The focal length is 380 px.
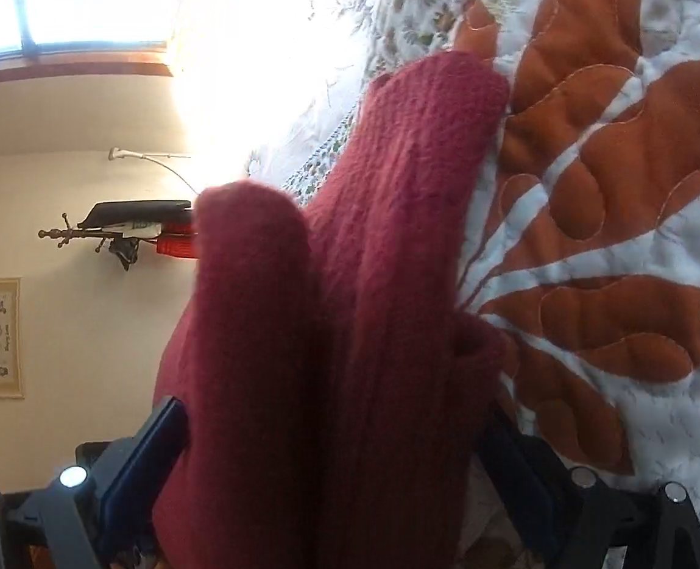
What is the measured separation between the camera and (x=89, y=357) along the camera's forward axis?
2156 mm

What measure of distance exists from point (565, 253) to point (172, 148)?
3.11 meters

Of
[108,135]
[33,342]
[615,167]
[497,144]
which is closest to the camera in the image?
[615,167]

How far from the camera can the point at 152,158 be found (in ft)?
8.26

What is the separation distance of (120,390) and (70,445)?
62.1cm

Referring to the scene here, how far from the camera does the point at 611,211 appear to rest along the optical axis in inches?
2.82

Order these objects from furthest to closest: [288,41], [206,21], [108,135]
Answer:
[108,135], [206,21], [288,41]

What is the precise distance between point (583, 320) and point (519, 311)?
0.068 ft

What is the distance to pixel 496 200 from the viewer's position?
9.7 centimetres

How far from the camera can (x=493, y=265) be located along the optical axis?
0.10 m

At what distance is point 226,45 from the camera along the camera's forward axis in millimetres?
1704

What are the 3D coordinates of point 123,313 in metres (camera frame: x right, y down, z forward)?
(-1.617, 0.194, 2.327)

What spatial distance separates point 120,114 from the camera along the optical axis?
207.3 centimetres

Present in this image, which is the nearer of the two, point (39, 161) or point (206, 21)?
point (206, 21)

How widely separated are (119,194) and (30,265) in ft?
2.95

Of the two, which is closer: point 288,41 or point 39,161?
point 288,41

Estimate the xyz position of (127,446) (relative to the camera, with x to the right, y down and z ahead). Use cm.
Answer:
(-5.7, 4.1, 7.7)

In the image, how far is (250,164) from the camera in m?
1.22

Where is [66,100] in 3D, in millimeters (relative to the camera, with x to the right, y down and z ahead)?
(-1883, -1279, 1747)

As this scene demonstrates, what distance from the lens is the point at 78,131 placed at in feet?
6.84

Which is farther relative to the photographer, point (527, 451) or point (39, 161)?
point (39, 161)

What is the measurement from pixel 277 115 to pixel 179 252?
70.87 inches

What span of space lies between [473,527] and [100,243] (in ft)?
8.81
